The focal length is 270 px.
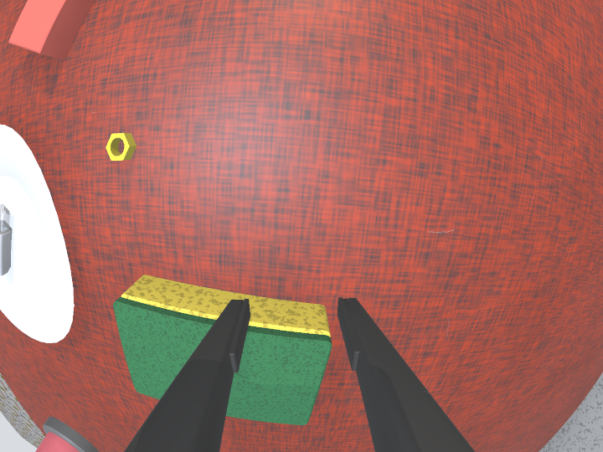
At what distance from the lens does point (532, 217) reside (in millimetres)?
123

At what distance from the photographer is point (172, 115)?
0.107 metres

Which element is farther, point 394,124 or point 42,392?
point 42,392

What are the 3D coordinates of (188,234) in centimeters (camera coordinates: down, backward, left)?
(0.4, -12.2, 5.4)

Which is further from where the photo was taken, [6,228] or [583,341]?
[583,341]

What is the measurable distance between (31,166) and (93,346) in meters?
0.128

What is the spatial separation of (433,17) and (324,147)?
0.089 metres

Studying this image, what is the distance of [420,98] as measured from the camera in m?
0.107

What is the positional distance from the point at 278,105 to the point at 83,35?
0.409ft

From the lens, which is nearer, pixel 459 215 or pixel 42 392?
pixel 459 215

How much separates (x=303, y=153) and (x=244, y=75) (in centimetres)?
4.3

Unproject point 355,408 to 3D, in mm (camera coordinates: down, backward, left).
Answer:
(126, -158, -37)

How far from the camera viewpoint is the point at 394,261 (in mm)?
128

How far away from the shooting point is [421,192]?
4.66 inches

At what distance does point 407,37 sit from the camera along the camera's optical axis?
98 millimetres

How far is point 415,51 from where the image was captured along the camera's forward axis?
100 mm

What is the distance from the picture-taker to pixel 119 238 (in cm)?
12.2
